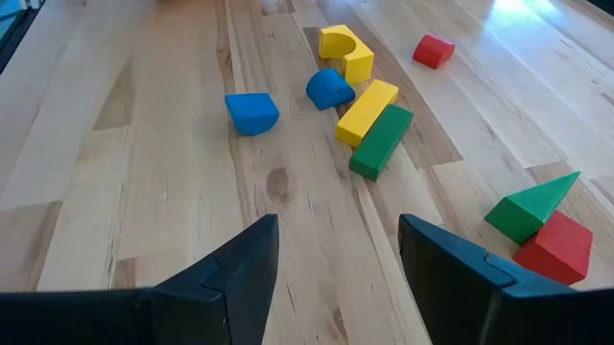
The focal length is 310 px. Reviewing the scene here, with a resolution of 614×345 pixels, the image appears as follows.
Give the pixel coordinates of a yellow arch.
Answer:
[345, 52]

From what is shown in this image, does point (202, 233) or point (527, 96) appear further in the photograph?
point (527, 96)

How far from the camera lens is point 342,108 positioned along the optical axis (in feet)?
0.949

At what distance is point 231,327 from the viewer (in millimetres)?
62

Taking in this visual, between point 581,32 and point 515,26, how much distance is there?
0.079 metres

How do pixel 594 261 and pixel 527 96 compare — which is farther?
pixel 527 96

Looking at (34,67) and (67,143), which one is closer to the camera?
(67,143)

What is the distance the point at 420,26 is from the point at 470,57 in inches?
3.12

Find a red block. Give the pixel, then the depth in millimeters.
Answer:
(555,248), 183 millimeters

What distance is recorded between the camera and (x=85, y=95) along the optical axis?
0.293 metres

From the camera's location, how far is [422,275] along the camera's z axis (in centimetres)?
8.7

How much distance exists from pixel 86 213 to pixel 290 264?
14.9 cm

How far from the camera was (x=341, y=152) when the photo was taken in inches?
10.12

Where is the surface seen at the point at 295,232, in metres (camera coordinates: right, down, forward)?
(-0.012, 0.041, 0.213)

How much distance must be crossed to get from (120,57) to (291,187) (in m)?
0.251

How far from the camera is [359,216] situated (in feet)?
0.727

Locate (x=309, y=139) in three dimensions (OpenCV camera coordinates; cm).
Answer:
(-0.3, -2.8, 26.5)

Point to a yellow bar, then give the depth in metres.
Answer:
(366, 111), 0.267 metres

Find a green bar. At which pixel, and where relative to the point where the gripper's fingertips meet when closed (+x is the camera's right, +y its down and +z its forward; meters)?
(383, 140), offset (0.046, -0.044, 0.139)

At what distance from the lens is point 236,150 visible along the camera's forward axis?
0.255 meters

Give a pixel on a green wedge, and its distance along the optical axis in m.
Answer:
(532, 203), 0.196 m

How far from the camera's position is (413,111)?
28.9 centimetres
